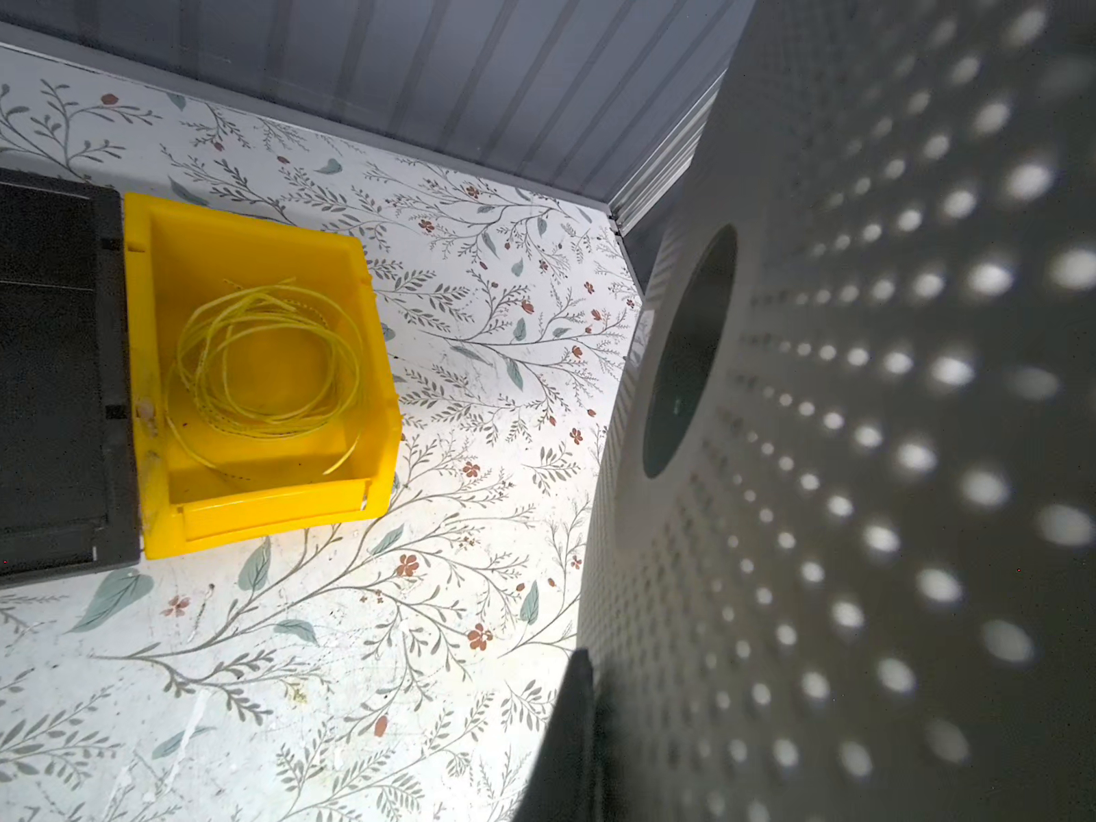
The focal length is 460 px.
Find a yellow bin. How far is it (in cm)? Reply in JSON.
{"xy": [198, 252], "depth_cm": 28.2}
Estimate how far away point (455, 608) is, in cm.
35.1
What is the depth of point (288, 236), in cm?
30.1
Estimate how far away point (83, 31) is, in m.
0.35
